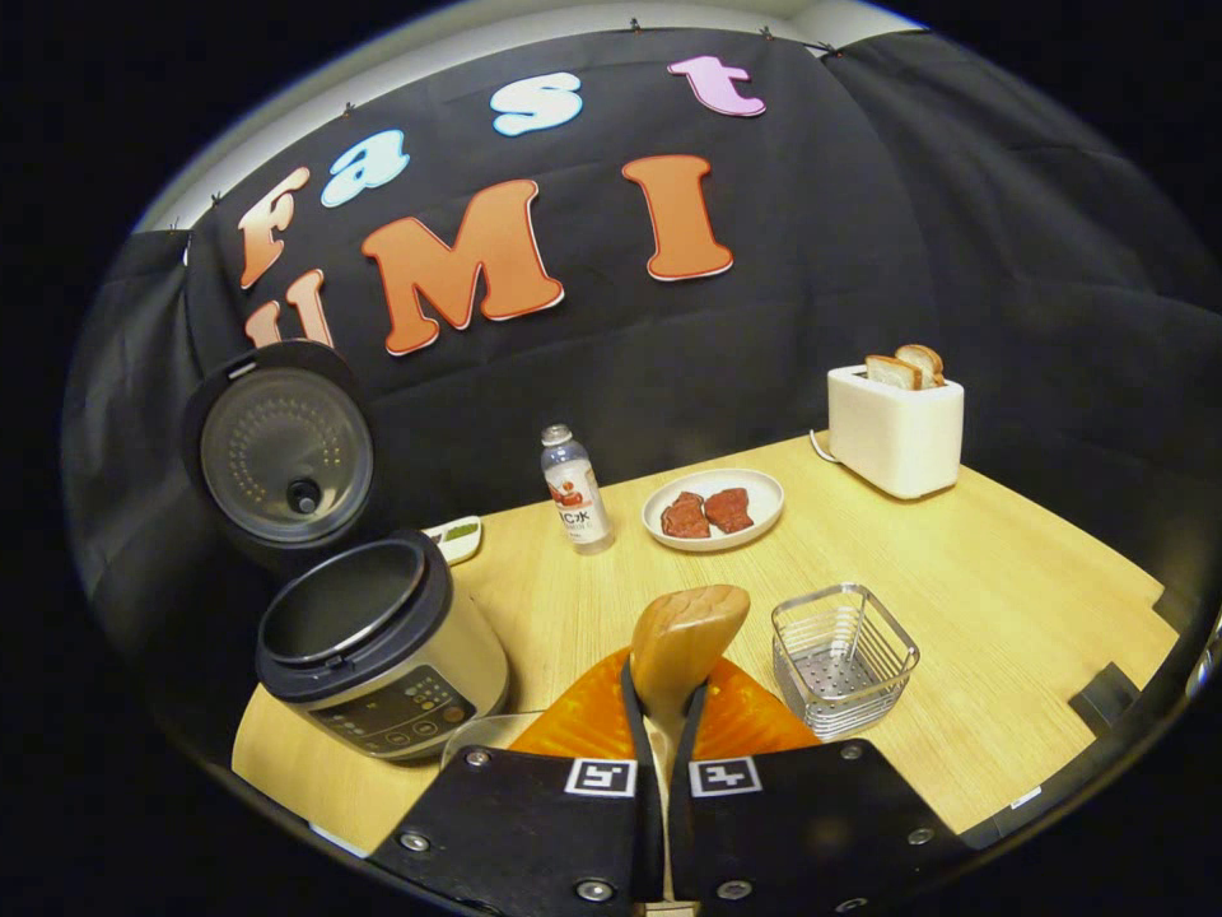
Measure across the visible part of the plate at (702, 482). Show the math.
True size ~ 20.8 cm
Edges: (642, 519), (783, 501)
Size in pixels = sqrt((783 - 642)**2 + (519 - 501)**2) = 142 px
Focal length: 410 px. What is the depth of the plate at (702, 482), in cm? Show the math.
Distance = focal length * true size / size in pixels = 410 * 20.8 / 142 = 60.1 cm
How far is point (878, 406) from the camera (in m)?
0.458
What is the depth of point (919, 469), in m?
0.435
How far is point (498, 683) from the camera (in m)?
0.286
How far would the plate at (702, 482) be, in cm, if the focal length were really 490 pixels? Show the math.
Distance = focal length * true size / size in pixels = 490 * 20.8 / 142 = 71.8 cm
